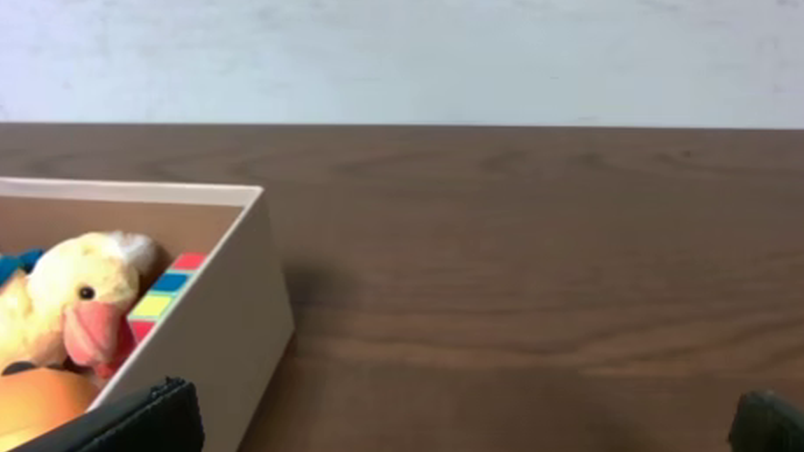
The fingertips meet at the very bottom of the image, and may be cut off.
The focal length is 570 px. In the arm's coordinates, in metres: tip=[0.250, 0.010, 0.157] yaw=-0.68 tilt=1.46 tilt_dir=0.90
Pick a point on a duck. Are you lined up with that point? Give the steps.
Duck: pixel (21, 310)
Where the gripper would land, going straight down: below the image
Offset right in the image: about -0.219 m
Offset up in the image: about 0.145 m
Image right, in the arm's axes = (cos(yaw), sin(yaw)) = (cos(-0.68), sin(-0.68)) = (0.778, -0.629)
Image up, in the arm's axes = (-sin(yaw), cos(yaw)) = (0.629, 0.778)
Move = offset right * image right + offset up * image up = -0.219 * (0.778, -0.629) + 0.145 * (0.629, 0.778) = (-0.079, 0.251) m
Goal = tip + move = (0.250, 0.010) + (-0.079, 0.251) = (0.171, 0.261) m
Distance to move = sqrt((-0.079)^2 + 0.251^2) = 0.263 m
Lined up (within 0.02 m)? 0.263 >= 0.02, so no
